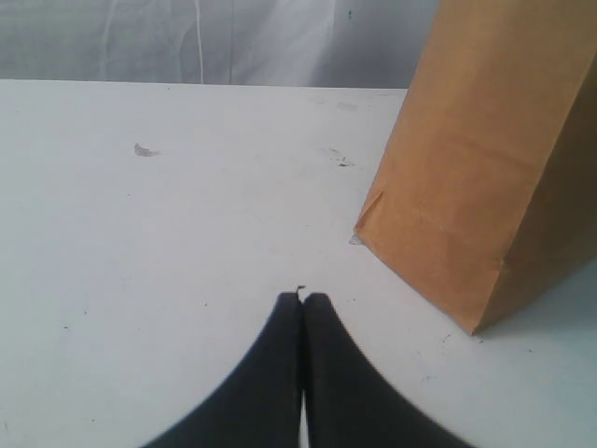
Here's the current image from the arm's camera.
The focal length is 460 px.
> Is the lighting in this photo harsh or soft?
soft
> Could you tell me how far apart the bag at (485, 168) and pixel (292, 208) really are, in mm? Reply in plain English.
Best guess: 208 millimeters.
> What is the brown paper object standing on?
a white surface
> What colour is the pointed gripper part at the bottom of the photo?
black
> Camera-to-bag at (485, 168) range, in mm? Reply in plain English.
I'd say 290 millimeters.
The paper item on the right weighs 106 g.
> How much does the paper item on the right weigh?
106 g
